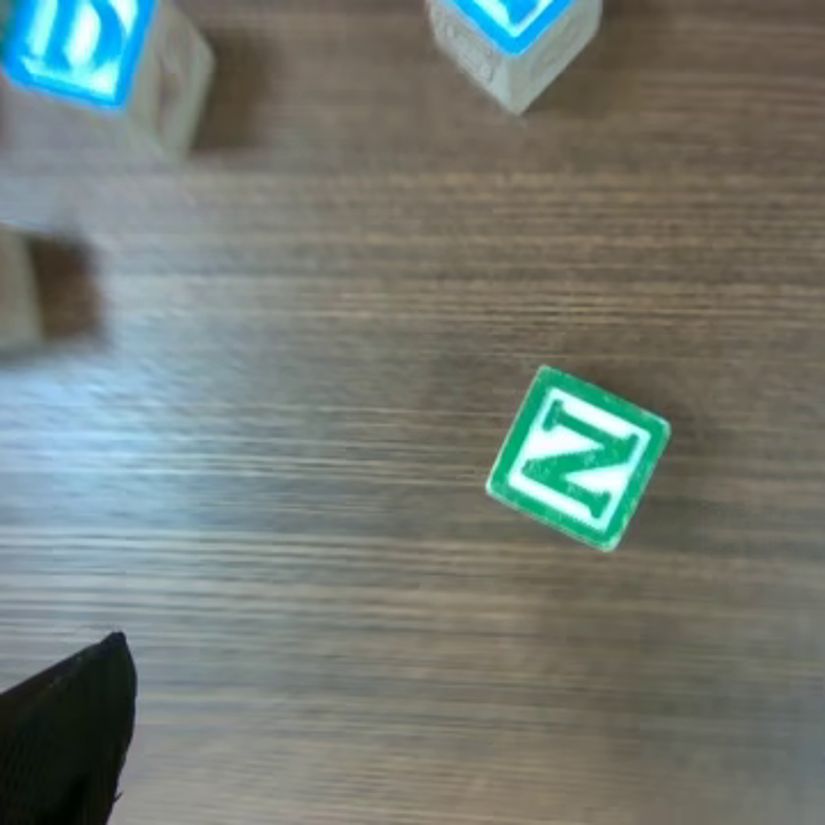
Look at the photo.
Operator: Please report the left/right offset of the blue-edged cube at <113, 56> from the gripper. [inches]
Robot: left 3.2 inches
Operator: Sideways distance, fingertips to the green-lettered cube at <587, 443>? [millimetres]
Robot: right 21 millimetres
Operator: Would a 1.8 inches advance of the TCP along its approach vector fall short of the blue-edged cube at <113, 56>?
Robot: yes
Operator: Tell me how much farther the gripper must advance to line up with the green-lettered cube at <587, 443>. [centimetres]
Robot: 6.4 centimetres
